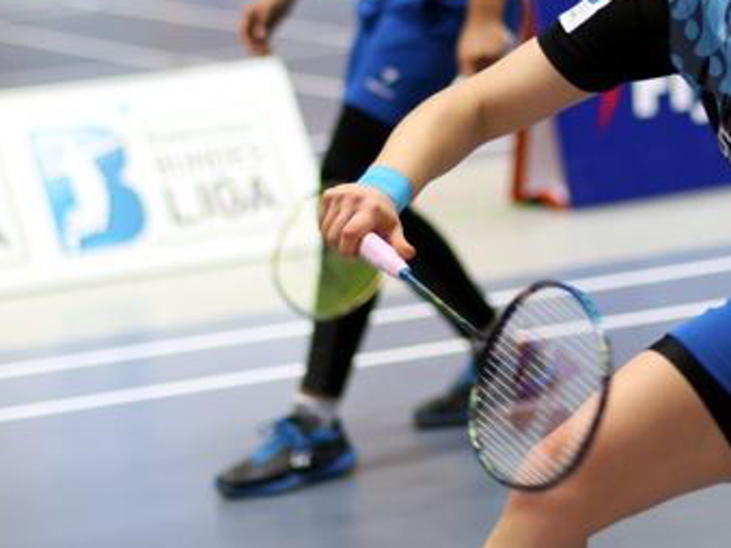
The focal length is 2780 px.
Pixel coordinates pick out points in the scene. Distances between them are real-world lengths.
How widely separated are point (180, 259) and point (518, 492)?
5.39m

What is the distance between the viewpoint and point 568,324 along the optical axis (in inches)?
136

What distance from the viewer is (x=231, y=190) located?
29.5 feet

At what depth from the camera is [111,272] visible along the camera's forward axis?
873 cm

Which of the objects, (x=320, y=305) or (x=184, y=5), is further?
(x=184, y=5)

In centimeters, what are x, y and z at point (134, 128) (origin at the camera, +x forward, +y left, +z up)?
(892, 73, 46)

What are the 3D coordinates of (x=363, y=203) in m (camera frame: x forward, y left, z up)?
(3.46, 0.00, 0.09)

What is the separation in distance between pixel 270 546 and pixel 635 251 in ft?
10.2

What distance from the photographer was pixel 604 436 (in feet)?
11.5

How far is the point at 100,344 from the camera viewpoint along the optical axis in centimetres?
792

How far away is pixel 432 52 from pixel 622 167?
129 inches

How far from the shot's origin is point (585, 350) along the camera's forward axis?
346 centimetres

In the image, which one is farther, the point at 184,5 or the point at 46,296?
the point at 184,5

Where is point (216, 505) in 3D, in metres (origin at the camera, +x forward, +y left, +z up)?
(6.12, 0.32, -0.50)

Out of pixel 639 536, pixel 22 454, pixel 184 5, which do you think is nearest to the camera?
pixel 639 536

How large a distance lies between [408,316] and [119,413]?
1.22 metres

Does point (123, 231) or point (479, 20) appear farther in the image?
point (123, 231)

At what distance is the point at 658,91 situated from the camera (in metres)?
9.46

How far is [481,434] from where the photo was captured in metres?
3.47

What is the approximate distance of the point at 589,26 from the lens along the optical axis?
3.67 m

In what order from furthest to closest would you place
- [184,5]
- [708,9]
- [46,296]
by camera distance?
[184,5] → [46,296] → [708,9]

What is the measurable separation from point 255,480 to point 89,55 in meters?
8.66

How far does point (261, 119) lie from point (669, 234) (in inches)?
54.4
